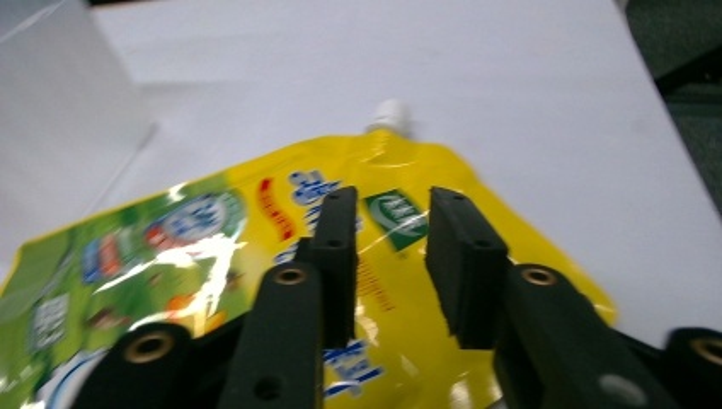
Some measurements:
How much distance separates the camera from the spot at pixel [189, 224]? ~0.161 m
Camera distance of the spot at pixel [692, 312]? ~0.126 m
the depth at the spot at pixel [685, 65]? ~1.024 m
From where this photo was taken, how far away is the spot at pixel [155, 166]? ~0.234 m
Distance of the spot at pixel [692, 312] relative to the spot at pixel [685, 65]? ~1.268 m
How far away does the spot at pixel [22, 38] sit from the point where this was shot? ~0.173 m
